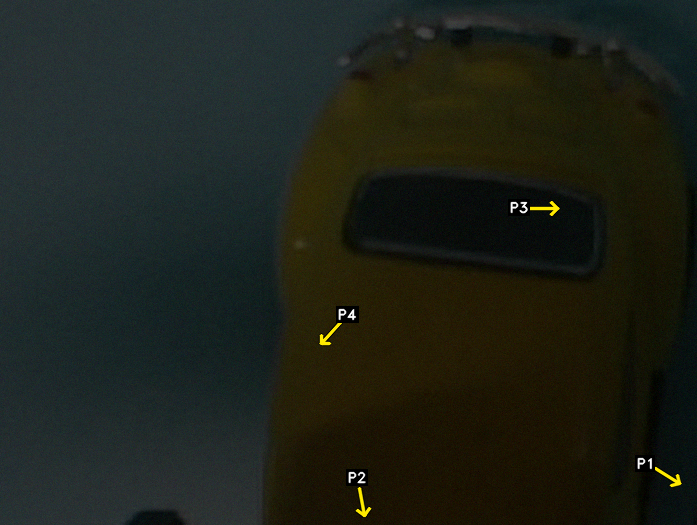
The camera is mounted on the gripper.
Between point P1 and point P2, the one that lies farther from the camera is point P1.
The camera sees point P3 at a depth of 13.1 cm.
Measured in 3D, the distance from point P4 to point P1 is 5.5 cm.
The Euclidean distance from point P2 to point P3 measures 3.6 cm.
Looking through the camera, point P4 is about 13.2 cm away.
